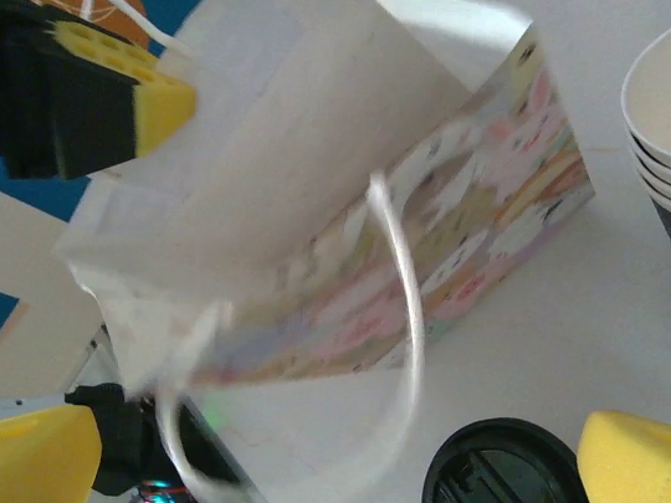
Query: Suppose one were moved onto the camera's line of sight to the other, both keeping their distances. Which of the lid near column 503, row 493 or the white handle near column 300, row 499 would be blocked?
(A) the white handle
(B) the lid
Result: A
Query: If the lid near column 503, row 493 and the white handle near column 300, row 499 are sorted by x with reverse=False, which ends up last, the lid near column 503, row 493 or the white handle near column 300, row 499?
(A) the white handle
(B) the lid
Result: B
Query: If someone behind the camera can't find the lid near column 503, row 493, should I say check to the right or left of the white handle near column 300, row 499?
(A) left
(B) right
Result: B
